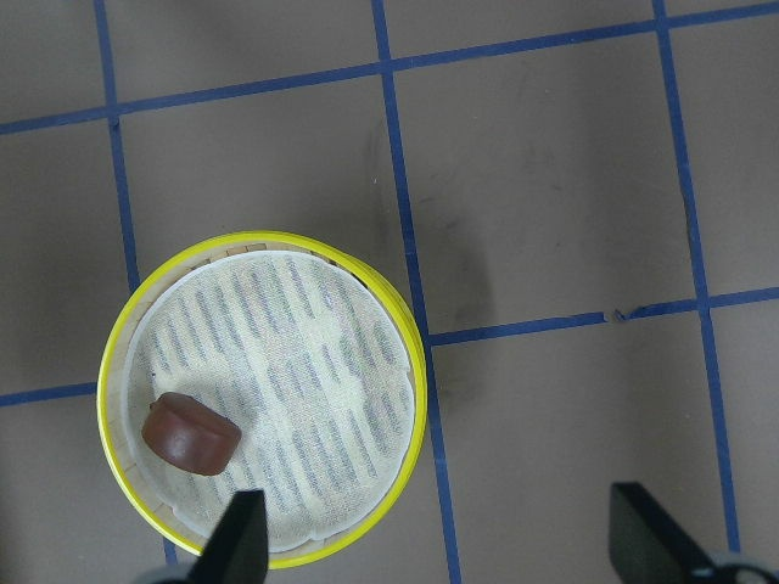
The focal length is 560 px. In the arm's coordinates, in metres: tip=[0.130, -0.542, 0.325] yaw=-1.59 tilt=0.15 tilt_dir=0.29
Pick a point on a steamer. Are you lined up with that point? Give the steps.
Steamer: at (306, 353)
Spot straight below the gripper: (427, 400)
Error right in the image ≈ -0.086 m
Error up in the image ≈ 0.028 m
Image right, in the arm's axes = (cos(yaw), sin(yaw)) = (cos(-1.59), sin(-1.59)) = (-0.019, -1.000)
Image up, in the arm's axes = (-sin(yaw), cos(yaw)) = (1.000, -0.019)
Move = error right · image right + error up · image up = -0.086 · (-0.019, -1.000) + 0.028 · (1.000, -0.019) = (0.030, 0.085) m
Target = tip + move = (0.130, -0.542) + (0.030, 0.085) = (0.160, -0.457) m
Distance to move = √(0.030² + 0.085²) = 0.090 m
Lined up (within 0.02 m)? 0.090 ≥ 0.02, so no
